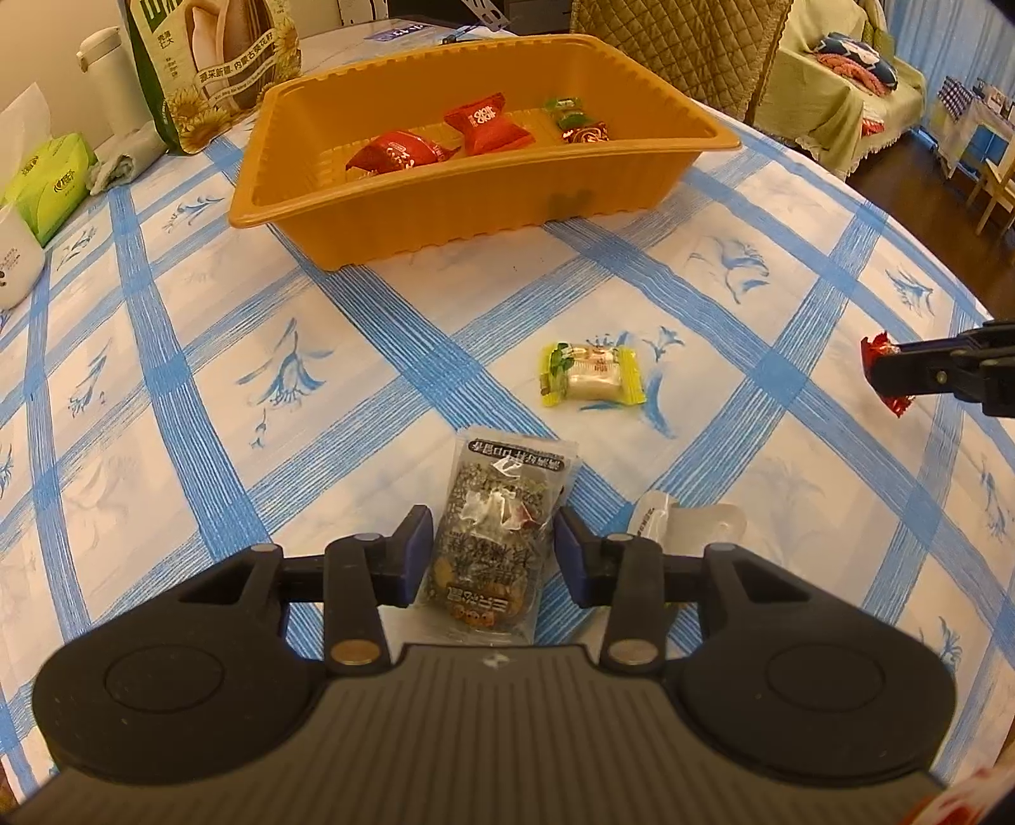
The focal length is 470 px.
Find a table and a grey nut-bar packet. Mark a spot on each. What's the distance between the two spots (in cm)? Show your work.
Table: at (191, 393), depth ≈ 21.2 cm
Grey nut-bar packet: at (502, 514), depth ≈ 14.5 cm
Offset in the image plane ≈ 16.6 cm
Depth offset = 21.2 - 14.5 = 6.7 cm
Straight-line distance = sqrt(offset in the image plane^2 + depth offset^2) = sqrt(16.6^2 + 6.7^2) = 17.9 cm
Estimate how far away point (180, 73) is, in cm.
29.0
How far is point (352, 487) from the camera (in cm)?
18.4
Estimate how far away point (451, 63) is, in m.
0.303
